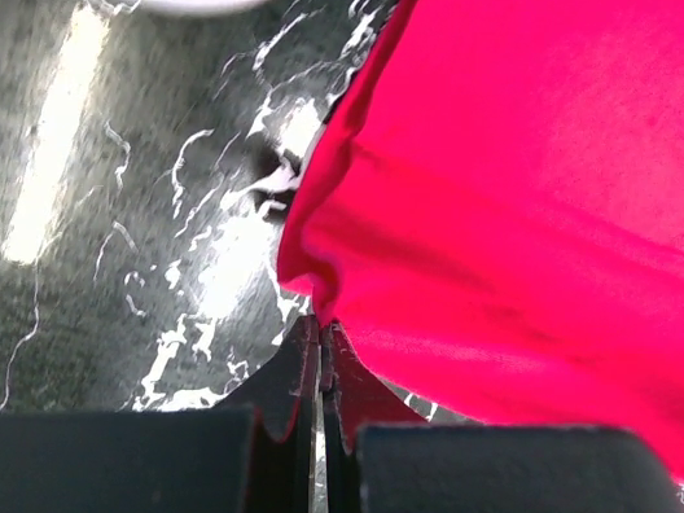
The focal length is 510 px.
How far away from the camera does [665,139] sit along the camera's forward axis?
0.261m

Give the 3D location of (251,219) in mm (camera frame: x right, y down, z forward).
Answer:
(-41, -17, 227)

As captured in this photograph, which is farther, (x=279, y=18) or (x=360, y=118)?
(x=360, y=118)

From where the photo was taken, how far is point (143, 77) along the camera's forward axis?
0.624ft

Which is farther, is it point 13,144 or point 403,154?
point 403,154

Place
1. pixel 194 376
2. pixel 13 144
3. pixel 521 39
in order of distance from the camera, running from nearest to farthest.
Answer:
1. pixel 13 144
2. pixel 521 39
3. pixel 194 376

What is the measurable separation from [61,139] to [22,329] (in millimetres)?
91

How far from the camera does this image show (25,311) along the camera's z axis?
218 mm

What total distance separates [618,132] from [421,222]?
109 mm

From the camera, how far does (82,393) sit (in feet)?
0.797

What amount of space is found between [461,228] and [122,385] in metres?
0.186

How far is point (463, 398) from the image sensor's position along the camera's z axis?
0.953ft

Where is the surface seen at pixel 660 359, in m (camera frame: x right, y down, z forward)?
(0.203, 0.066, 0.323)

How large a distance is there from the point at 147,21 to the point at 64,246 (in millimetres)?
98

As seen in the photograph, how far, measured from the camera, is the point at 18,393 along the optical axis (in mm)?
235

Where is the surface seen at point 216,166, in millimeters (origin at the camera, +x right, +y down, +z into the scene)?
(-53, -38, 212)

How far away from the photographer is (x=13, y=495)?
2.9cm

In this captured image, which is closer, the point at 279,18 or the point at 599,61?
the point at 279,18

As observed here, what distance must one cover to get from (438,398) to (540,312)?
7.5cm

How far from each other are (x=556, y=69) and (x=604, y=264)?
11.6cm

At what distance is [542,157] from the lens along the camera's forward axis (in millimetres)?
246

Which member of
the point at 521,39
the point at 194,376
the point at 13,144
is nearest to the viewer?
the point at 13,144

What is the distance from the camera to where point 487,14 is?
0.211 m
